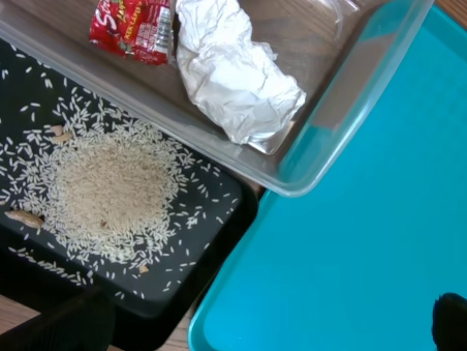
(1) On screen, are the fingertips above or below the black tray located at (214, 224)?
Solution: below
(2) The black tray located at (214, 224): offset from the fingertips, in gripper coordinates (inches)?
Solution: 2.3in to the left, 4.0in down, 8.0in forward
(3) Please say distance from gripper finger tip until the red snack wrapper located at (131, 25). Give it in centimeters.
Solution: 25.2cm
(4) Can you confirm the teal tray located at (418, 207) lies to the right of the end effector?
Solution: yes
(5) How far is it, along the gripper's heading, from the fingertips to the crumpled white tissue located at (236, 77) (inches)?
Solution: 7.5in
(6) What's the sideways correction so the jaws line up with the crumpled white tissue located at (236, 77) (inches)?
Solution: 1.1in to the left
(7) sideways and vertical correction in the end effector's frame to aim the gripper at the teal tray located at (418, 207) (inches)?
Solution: 6.1in to the right, 4.1in down
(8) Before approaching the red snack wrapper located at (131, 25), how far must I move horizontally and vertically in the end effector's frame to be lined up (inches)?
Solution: 4.4in to the left, 2.8in up
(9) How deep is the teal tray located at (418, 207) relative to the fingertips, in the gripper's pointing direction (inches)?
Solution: 9.6in
